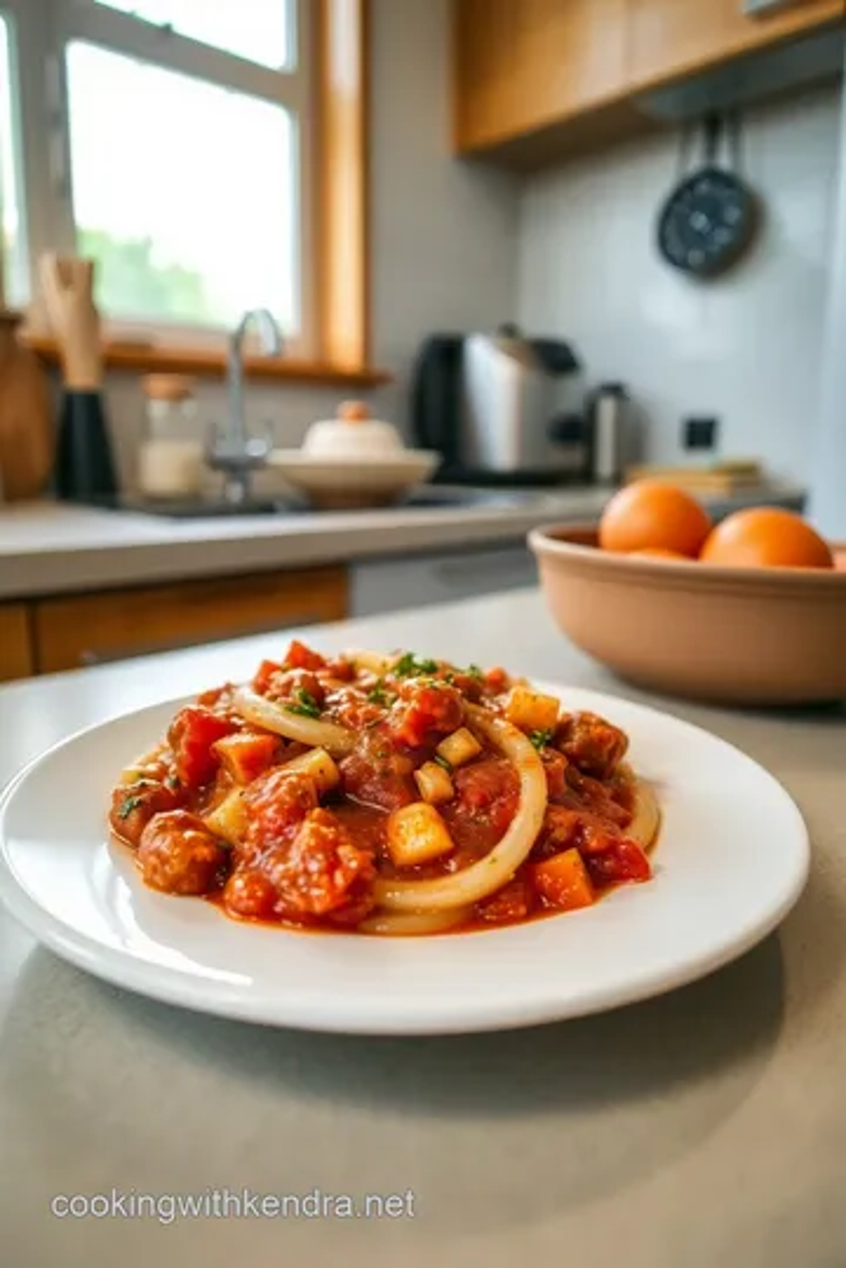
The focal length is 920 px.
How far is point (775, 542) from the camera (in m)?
0.754
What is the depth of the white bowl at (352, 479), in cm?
194.1
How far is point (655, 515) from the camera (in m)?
0.839
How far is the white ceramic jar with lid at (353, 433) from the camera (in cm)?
200.4
